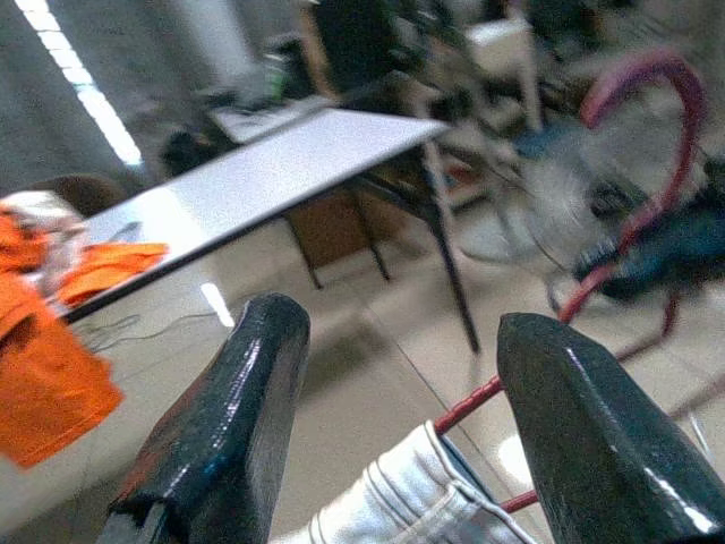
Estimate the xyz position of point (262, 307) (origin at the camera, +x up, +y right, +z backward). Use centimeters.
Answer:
(-0.7, -2.0, -9.0)

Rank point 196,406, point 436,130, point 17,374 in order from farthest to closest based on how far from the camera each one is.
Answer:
point 436,130, point 17,374, point 196,406

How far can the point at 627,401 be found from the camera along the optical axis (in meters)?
0.066

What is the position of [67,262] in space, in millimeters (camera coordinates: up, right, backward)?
(21, -622, -945)

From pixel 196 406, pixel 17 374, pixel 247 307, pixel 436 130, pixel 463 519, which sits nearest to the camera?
pixel 196 406

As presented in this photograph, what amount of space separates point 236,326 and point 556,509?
66 millimetres

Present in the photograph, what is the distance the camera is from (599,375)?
0.071 metres

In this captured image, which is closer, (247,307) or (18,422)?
(247,307)

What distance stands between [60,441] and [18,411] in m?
0.090

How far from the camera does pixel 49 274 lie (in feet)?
2.951

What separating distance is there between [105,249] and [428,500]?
0.966m

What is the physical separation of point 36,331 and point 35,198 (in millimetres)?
303

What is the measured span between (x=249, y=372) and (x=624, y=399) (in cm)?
5.5

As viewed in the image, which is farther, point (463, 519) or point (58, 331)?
point (58, 331)

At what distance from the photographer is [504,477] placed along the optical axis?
1050mm

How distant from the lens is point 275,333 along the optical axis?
79 millimetres

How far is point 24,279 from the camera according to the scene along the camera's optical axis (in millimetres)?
857

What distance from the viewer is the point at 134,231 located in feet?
3.585

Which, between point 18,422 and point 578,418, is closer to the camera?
point 578,418

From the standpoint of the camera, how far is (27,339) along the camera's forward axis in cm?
79.5

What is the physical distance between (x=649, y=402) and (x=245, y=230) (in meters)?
0.913

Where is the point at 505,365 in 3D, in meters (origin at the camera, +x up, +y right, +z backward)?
(-0.021, 0.032, -0.105)

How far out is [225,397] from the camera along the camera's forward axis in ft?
0.210
